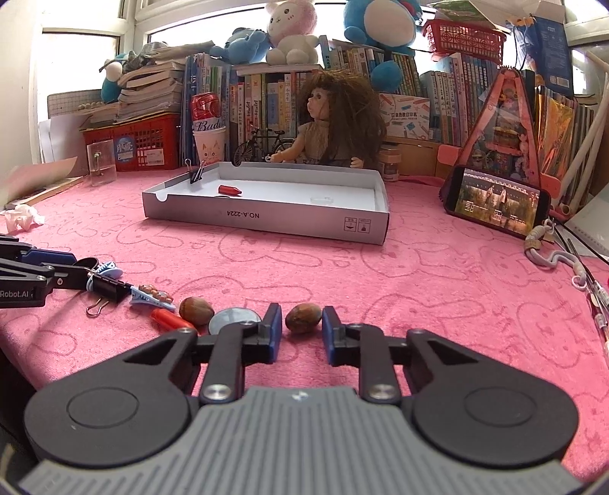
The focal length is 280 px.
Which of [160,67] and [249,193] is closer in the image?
[249,193]

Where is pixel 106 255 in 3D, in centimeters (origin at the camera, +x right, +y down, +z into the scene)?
(-20.5, 1.4, 24.8)

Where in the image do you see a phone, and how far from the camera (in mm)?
(495, 202), 344 mm

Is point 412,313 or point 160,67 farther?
point 160,67

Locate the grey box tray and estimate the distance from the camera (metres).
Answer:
(267,219), 0.300 metres

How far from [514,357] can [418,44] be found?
77.7 cm

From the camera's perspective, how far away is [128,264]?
0.767ft

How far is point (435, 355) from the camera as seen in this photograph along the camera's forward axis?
2.72 inches

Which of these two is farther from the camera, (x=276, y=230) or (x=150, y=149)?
(x=150, y=149)

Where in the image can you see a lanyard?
[548,259]

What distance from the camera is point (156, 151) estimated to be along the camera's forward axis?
0.66 metres

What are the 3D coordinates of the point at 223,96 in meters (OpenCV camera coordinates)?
(-0.194, -0.366, 0.625)

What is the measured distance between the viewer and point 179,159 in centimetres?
68.6

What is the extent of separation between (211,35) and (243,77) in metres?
0.35

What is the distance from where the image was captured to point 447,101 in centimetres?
52.1

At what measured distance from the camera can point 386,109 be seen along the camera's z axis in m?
0.56

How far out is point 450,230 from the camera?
0.33 m

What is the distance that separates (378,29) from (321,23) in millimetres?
180

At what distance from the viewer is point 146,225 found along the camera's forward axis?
0.32 meters

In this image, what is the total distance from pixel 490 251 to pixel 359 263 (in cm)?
16.8

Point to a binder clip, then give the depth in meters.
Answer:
(197,173), 0.445 meters
